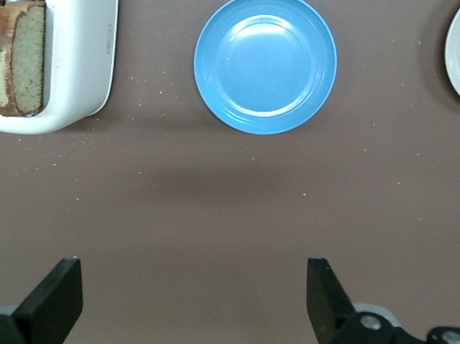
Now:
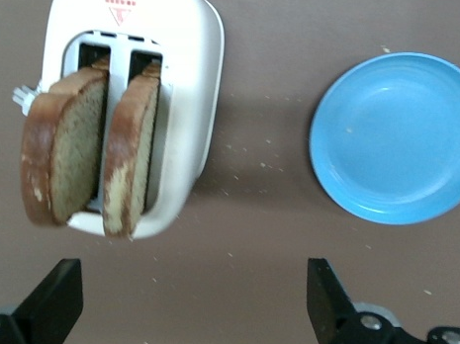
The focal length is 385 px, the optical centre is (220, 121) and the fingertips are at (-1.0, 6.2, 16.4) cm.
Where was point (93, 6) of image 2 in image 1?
out of view
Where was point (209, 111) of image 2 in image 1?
[100, 39]
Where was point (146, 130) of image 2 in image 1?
[33, 38]
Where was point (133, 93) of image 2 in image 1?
[14, 4]
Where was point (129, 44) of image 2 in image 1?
out of view
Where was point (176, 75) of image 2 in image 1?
out of view
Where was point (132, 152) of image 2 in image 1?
[8, 40]
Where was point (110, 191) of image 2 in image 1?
out of view
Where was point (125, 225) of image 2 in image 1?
[10, 99]
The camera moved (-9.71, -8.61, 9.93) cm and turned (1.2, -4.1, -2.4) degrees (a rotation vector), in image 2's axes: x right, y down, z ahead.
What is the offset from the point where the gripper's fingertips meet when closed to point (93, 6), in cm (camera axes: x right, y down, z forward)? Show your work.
In image 1: out of view, so can't triangulate
Estimated depth: about 28.6 cm
Right of the camera: about -9.5 cm
Down from the camera: about -8.7 cm
From the fingertips = (right, down, depth) - fingertips = (-9.5, -8.7, 28.6) - (-1.0, 6.2, 16.4) = (-8.5, -14.9, 12.2) cm
Would closing now pinch that exact spot? no
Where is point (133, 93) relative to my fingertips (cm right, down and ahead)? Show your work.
In image 1: (14, 4)
Lens distortion: small
Corrected for the turn = (14, 4) rotated by (-1.2, 4.1, 2.4) degrees = (54, 9)
Disparity in y = 9 - 93 = -84 px
Pixels from centre = 9 - 121 = -112 px
Depth = (focal length * move down - pixels from centre * move ahead) / disparity = (385 * (-8.61) - (-112) * 9.93) / (-84) = (-3314.85 - (-1112.16)) / (-84) = -2202.69 / (-84) = 26.2 cm
Right of the camera = (x - centre x) * depth / focal length = (133 - 220) * 26.2 / 385 = -5.9 cm
Down from the camera = (y - centre y) * depth / focal length = (93 - 121) * 26.2 / 385 = -1.9 cm
From the fingertips = (right, down, depth) - fingertips = (-5.9, -1.9, 26.2) - (-1.0, 6.2, 16.4) = (-4.9, -8.1, 9.8) cm
Would closing now pinch that exact spot? no
